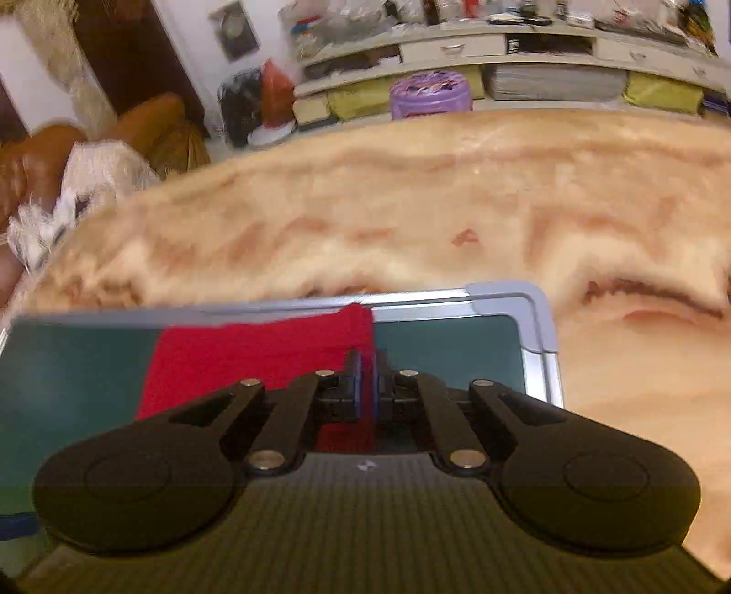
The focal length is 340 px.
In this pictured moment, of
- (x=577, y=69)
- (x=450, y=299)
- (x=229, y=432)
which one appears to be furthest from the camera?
(x=577, y=69)

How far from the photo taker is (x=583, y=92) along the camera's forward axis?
116.2 centimetres

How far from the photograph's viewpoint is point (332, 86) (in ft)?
4.63

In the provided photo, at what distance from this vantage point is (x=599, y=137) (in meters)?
0.27

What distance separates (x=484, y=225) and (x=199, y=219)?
1.004 ft

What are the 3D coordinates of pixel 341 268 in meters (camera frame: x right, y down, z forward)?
(-0.018, -0.008, 0.242)

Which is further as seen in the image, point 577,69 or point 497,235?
point 577,69

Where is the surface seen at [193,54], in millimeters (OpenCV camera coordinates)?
(-1056, -1365, 1520)

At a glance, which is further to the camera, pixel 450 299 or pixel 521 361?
pixel 450 299

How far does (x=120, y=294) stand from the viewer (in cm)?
31.4

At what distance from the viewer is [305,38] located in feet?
4.28

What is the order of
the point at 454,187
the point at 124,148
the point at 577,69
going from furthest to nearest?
the point at 577,69 > the point at 124,148 > the point at 454,187

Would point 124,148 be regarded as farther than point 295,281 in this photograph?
Yes

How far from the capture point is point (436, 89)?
2.900 ft

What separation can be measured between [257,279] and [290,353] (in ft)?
0.37

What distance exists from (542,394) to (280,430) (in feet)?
0.41

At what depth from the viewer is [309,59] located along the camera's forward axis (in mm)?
1342

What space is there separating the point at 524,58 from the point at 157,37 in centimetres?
209.4

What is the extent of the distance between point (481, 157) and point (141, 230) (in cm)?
44.1

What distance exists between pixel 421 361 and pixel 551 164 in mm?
219

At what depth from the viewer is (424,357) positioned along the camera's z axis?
0.558 ft

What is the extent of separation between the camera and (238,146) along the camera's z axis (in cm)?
172.3

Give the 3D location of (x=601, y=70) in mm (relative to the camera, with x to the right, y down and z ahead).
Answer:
(1069, -961, 1058)
